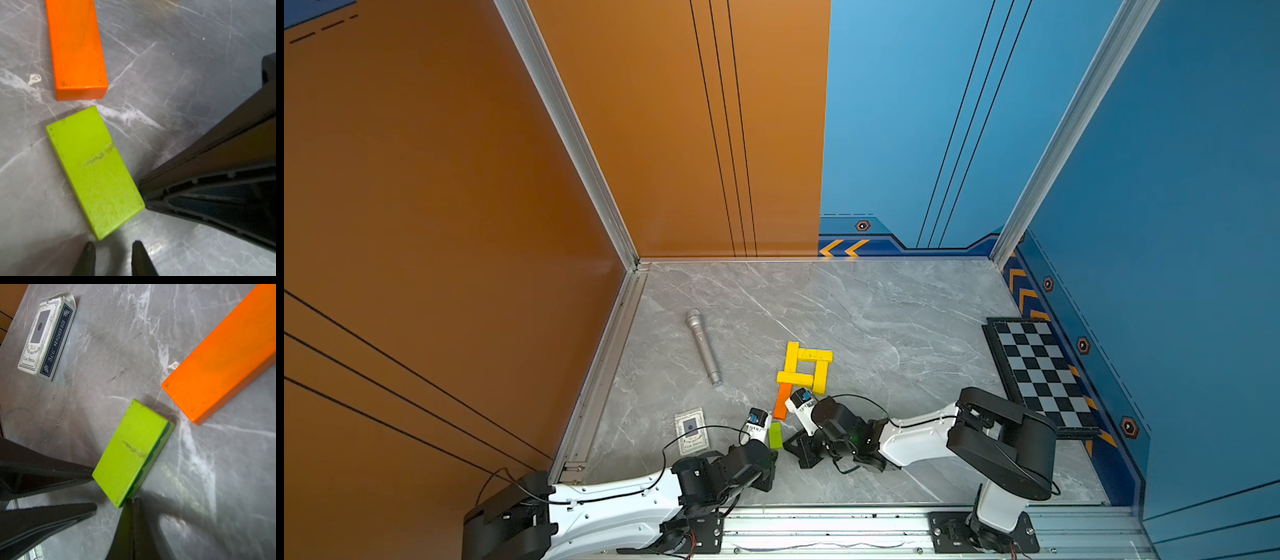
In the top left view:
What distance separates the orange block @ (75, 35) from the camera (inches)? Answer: Looks like 4in.
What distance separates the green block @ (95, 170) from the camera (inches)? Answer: Looks like 4in.
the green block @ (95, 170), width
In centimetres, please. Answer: Looks like 3cm.
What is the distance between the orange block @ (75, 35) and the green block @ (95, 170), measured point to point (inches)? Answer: Roughly 3in.
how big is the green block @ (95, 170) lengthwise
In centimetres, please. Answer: Maybe 6cm.
